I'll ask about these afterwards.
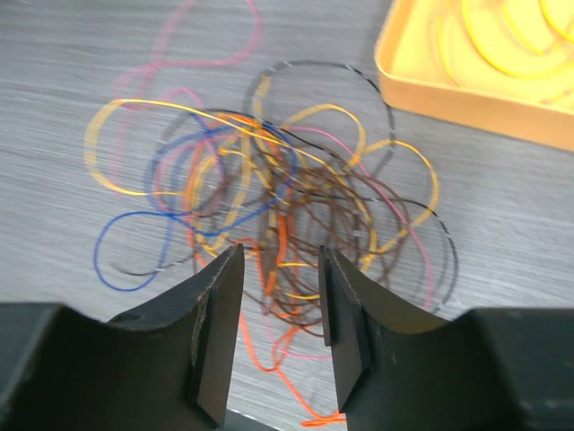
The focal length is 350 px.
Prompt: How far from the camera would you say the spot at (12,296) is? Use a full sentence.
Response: The spot at (12,296) appears at a camera distance of 34.9 centimeters.

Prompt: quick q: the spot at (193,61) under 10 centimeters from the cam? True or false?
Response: False.

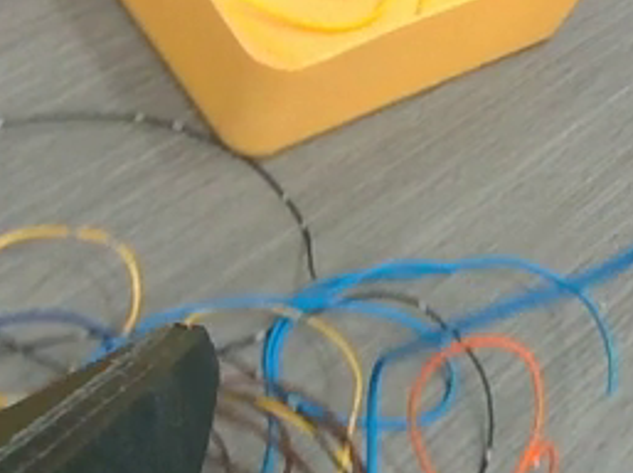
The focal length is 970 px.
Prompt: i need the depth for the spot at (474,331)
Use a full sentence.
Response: Measured from the camera, the spot at (474,331) is 35.8 centimeters away.

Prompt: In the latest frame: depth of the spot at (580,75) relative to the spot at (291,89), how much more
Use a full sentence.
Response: Behind the spot at (291,89), at a greater camera distance, sits the spot at (580,75), by 10.3 centimeters.

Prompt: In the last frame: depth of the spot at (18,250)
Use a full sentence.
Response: The camera sees the spot at (18,250) at a depth of 33.6 centimeters.

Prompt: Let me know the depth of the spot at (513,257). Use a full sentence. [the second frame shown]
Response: From where the picture was taken, the spot at (513,257) is about 37.8 centimeters away.

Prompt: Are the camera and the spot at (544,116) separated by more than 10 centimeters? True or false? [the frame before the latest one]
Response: True.

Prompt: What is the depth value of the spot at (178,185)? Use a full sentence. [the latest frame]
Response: The picture puts the spot at (178,185) at a depth of 36.1 centimeters.

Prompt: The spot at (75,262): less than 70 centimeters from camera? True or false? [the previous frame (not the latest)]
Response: True.

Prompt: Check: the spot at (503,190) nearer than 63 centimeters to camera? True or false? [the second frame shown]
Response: True.

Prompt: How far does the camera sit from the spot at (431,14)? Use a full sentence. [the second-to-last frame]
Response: The spot at (431,14) appears at a camera distance of 24.8 centimeters.

